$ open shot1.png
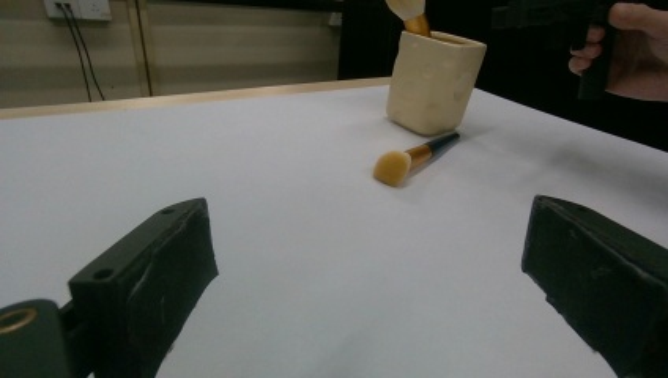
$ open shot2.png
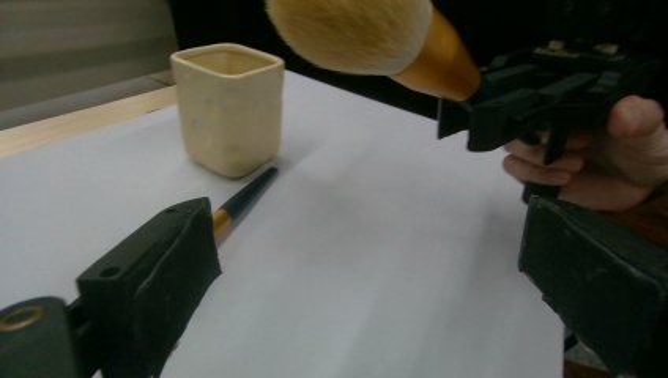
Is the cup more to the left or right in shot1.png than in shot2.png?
Right.
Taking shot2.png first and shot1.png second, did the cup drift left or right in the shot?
Right.
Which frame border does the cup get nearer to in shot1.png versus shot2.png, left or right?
Right.
